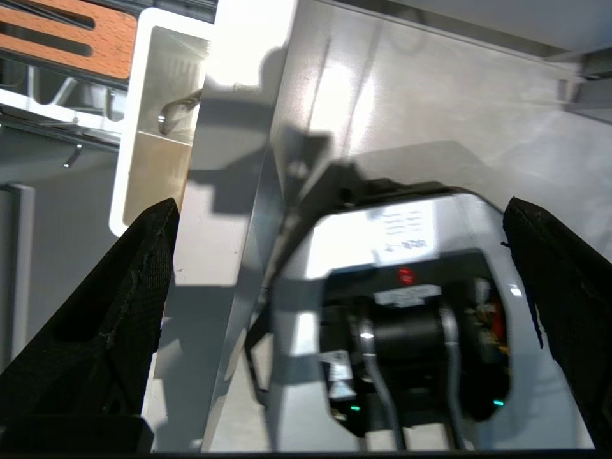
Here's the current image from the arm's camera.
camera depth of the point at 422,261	26.5 inches
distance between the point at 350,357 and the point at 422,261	8.4 inches
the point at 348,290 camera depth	27.3 inches
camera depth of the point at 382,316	27.4 inches
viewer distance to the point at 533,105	32.4 inches
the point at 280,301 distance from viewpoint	28.1 inches
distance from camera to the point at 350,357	28.3 inches
